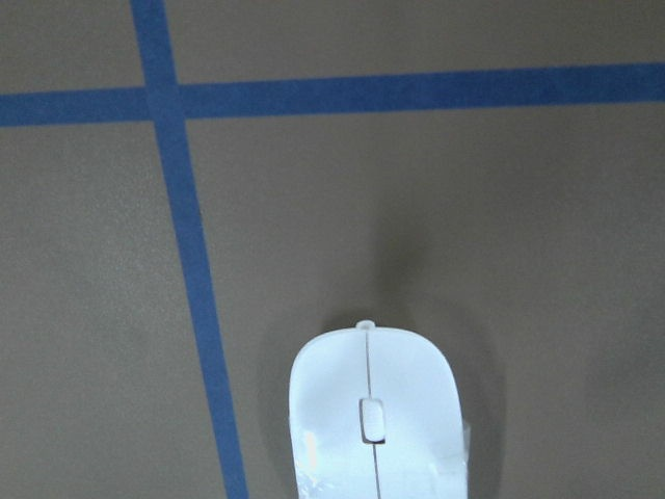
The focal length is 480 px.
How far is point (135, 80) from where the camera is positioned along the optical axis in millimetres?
148

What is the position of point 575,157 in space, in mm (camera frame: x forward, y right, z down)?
(142, 71, -28)

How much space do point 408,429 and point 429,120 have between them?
0.097 meters

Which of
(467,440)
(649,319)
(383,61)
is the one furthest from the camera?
(467,440)

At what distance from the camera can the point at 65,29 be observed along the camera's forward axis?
14.5 centimetres

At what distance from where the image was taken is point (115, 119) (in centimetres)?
15.3

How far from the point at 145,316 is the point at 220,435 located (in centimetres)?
6.0

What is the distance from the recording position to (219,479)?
211 mm

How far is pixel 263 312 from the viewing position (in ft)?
0.575

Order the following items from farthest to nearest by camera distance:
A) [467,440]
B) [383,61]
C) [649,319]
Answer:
[467,440] > [649,319] > [383,61]

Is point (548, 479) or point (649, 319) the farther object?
point (548, 479)

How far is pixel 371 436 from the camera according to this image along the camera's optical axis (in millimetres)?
157

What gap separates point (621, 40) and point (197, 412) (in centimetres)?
19.3

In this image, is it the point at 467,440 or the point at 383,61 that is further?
the point at 467,440

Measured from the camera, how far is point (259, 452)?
202 mm

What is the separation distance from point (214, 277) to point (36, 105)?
0.079 meters

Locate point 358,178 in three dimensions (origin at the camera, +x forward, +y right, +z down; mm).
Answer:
(152, 8, -23)

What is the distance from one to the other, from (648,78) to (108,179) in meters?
0.166

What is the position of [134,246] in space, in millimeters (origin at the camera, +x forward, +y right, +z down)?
(171, -70, -2)

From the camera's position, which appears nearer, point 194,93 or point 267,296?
point 194,93

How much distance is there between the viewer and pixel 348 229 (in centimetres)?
15.9

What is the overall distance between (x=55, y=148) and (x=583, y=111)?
16.5cm

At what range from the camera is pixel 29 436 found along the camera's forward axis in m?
0.215
